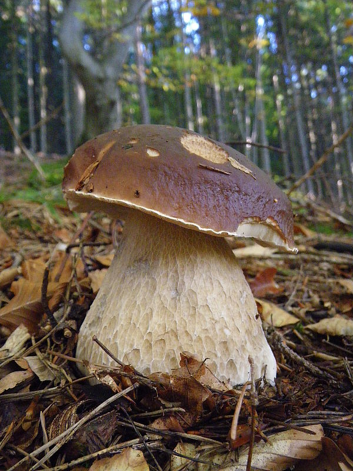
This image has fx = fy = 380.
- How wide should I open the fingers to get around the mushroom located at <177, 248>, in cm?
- about 10.5 centimetres
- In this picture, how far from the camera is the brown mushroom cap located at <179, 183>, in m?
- about 0.190 metres
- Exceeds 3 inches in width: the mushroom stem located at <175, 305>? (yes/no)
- yes
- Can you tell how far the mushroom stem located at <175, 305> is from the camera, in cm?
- about 21.8 centimetres
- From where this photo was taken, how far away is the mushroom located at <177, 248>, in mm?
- about 230 millimetres
